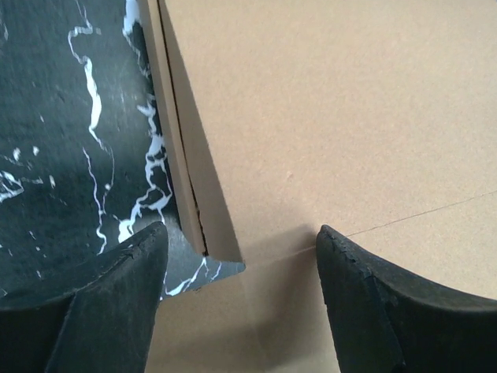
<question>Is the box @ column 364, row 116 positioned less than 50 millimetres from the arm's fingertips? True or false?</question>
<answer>False.</answer>
